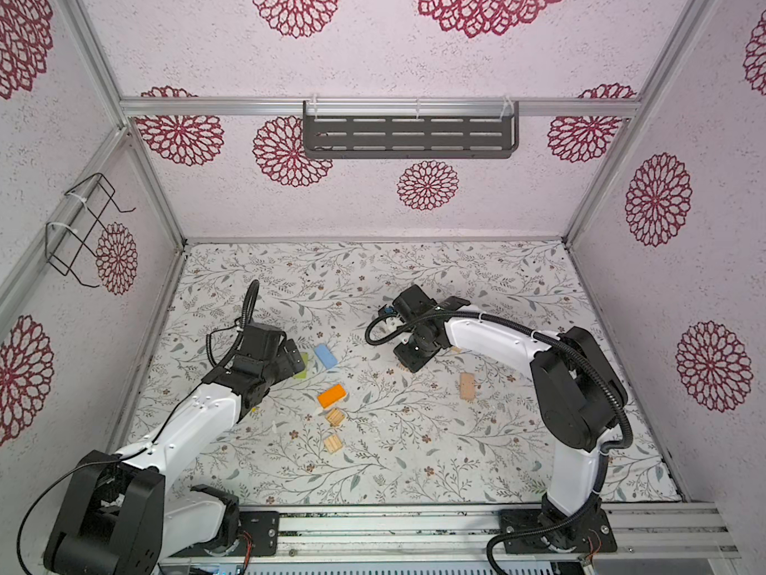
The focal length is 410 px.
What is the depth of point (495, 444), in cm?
86.4
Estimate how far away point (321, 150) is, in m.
1.054
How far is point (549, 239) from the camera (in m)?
1.258
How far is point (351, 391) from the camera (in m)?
0.940
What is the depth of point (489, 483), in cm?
81.4
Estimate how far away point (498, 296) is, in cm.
111.7
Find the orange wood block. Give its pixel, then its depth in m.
(327, 398), 0.922 m
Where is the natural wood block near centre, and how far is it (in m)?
(335, 417), 0.884 m
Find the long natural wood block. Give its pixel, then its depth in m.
(467, 379), 0.948 m
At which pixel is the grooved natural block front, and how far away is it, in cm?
(333, 443), 85.1 cm
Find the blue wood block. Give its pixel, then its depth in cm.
(327, 357), 98.3 cm
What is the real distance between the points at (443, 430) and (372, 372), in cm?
20.0
